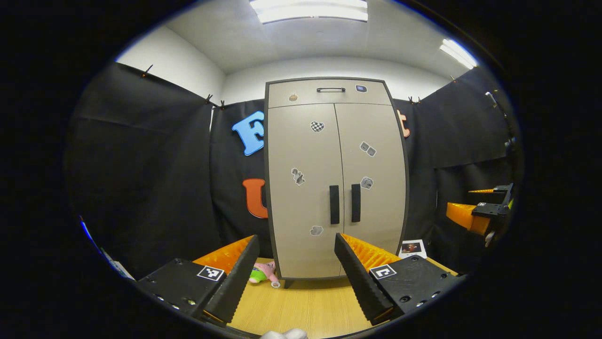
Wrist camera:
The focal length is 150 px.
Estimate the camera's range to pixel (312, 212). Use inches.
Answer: 19.3 in, roughly.
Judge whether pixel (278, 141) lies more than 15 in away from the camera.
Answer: Yes
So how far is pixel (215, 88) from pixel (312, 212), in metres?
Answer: I get 1.725 m.
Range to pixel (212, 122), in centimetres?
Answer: Roughly 95.0 cm.
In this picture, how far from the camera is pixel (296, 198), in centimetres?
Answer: Somewhere near 49.5 cm.
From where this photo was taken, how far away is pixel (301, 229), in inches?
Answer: Looks like 19.4 in.
